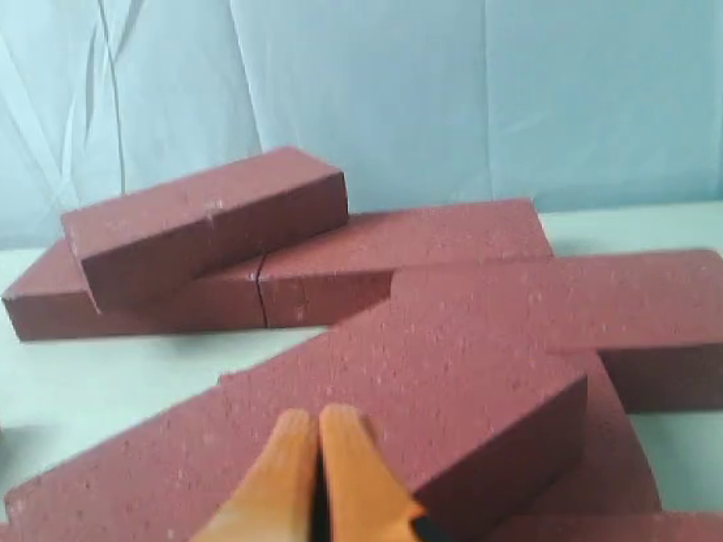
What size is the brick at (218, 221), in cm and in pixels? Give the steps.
Actual size: about 23.4 cm
Opposite edges: (80, 264), (344, 184)
Apparent size = sqrt((344 - 80)^2 + (264 - 184)^2) = 276 px
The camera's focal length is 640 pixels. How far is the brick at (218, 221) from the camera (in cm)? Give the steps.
Depth = focal length * actual size / apparent size = 640 * 23.4 / 276 = 54.3 cm
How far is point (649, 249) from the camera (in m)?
0.580
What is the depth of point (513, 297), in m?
0.453
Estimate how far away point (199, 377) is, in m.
0.511
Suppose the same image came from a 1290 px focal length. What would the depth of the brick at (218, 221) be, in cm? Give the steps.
Depth = focal length * actual size / apparent size = 1290 * 23.4 / 276 = 109.4 cm
